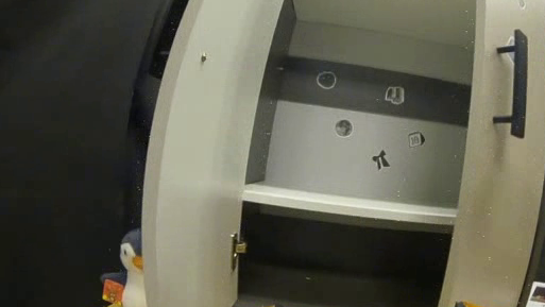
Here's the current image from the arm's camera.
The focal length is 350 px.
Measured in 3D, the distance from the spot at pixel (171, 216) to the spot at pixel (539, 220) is 515 millimeters.
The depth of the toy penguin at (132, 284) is 552 millimeters.
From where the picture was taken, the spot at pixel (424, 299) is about 542 millimeters away.
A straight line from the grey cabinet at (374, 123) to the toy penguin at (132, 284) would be 630 millimeters long.
